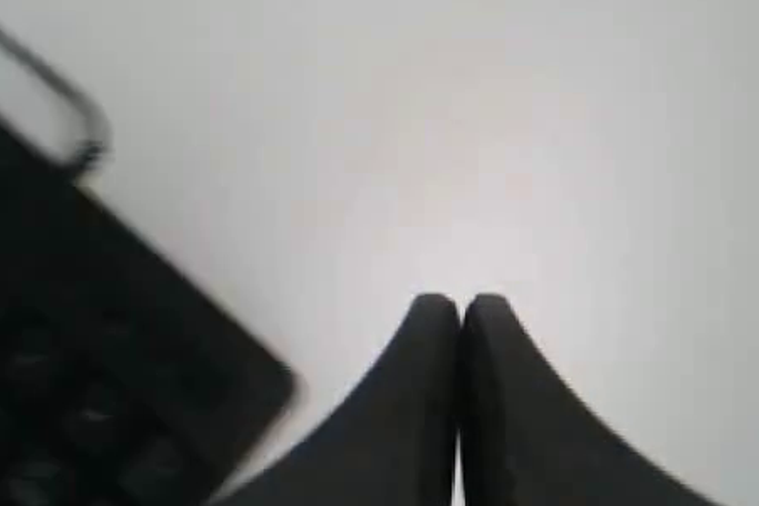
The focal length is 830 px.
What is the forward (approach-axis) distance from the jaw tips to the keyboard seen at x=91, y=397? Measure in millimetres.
66mm
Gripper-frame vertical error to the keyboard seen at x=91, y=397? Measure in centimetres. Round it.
5cm down
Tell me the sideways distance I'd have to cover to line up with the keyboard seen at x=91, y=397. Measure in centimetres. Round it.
9cm to the left
